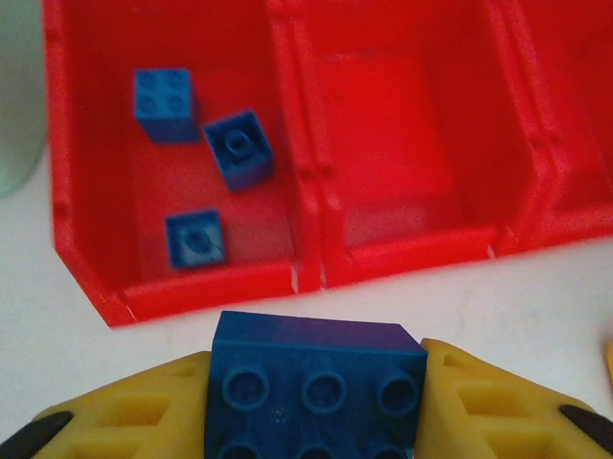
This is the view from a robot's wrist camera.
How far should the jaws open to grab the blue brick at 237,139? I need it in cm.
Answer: 3.2
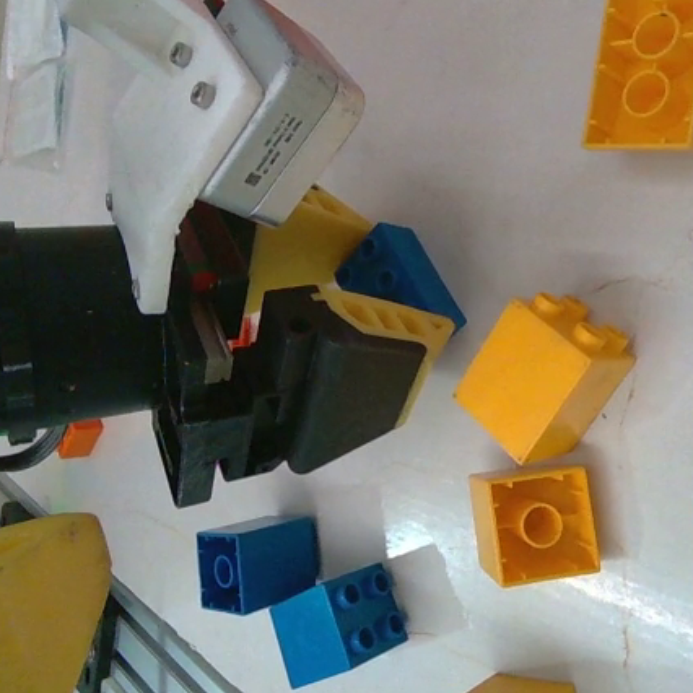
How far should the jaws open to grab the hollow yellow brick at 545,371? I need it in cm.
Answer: 4.2
